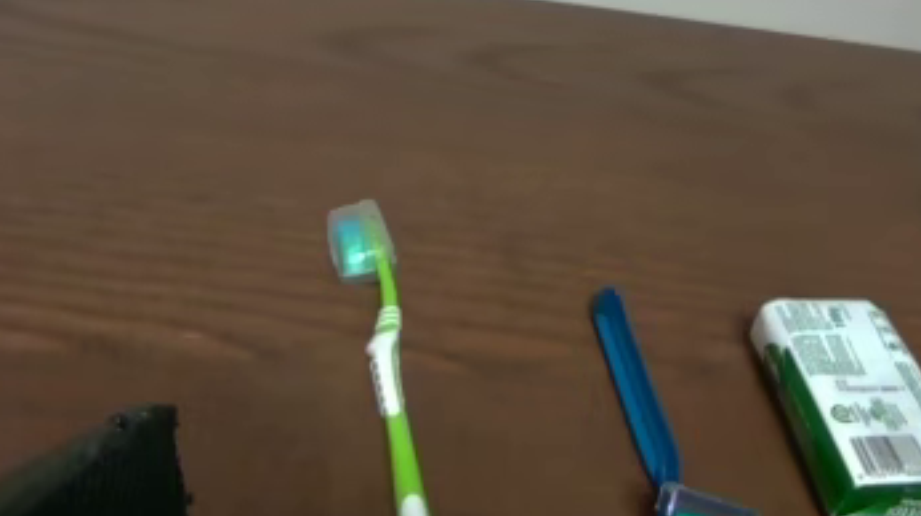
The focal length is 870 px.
Let me know the depth of the small green box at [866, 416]. Measure in centimetres. Digits only. Answer: 30.2
Ignoring left-right and up-down, how far ahead of the fingers along the gripper's pointing direction is the green toothbrush in centimetres? Digits only. Answer: 14.5
Where does the green toothbrush sit laterally compared with the fingertips in centimetres? Digits only. Count right as positive. Answer: -6.0
What's the left-right separation from the fingertips to the small green box in centimetres? Digits only. Count right as positive. Answer: 10.1
how far ahead along the gripper direction is the blue razor
Measure in centimetres. Digits only. Answer: 16.2
